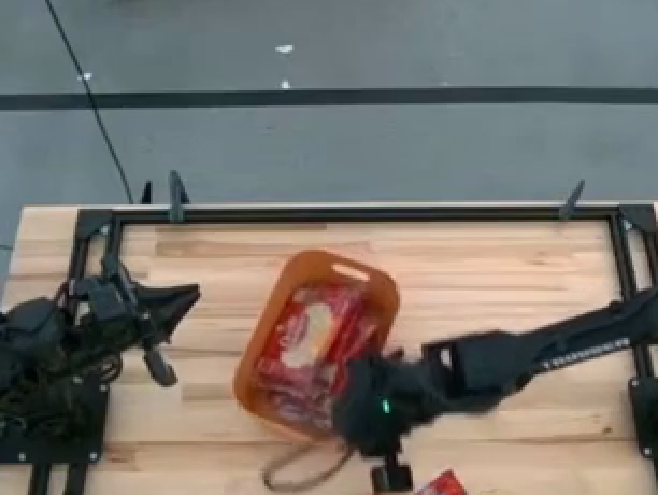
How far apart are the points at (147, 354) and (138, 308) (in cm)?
7.9
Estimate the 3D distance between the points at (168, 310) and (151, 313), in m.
0.02
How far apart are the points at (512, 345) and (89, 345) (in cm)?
49.9
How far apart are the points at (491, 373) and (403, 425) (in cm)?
14.4
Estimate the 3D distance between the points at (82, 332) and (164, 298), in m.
0.10
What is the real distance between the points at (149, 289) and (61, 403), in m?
0.21
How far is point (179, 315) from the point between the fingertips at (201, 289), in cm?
4.2
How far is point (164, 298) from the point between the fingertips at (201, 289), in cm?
4.6
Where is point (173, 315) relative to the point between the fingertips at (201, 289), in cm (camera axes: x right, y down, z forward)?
-2.9, 3.3, -2.3
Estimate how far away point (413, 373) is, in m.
0.73
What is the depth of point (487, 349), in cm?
72.6
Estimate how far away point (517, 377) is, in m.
0.71
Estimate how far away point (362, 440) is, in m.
0.77
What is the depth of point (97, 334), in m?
0.82
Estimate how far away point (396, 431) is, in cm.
81.9
